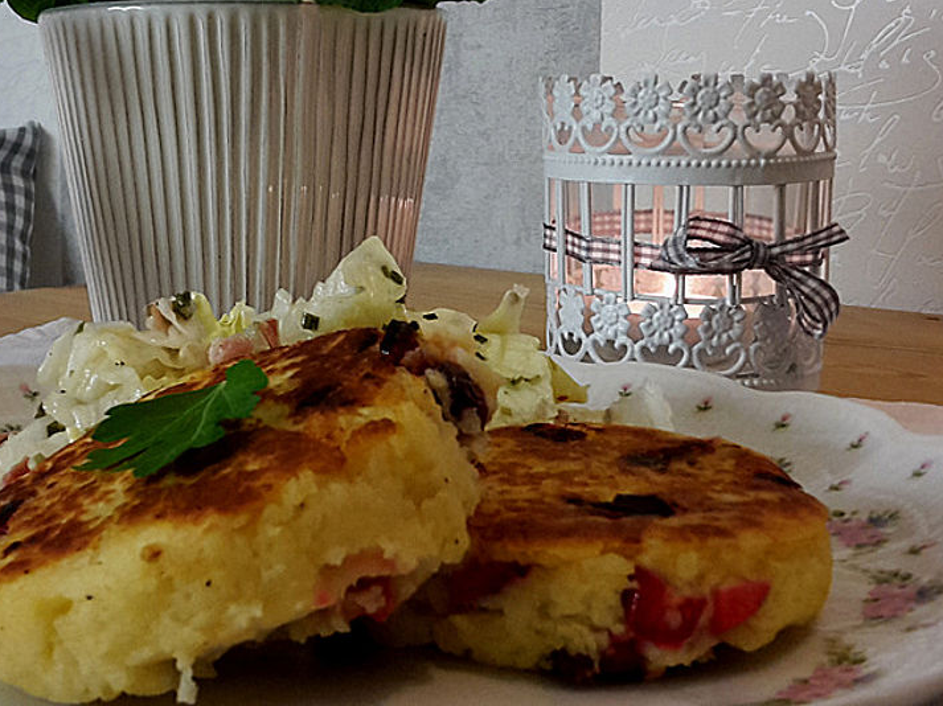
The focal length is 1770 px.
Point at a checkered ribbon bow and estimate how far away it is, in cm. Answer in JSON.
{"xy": [763, 258], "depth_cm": 47.6}
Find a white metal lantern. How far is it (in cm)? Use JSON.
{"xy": [681, 200], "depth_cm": 47.9}
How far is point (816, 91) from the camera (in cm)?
47.9
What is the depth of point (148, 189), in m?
0.508
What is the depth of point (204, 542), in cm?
30.2
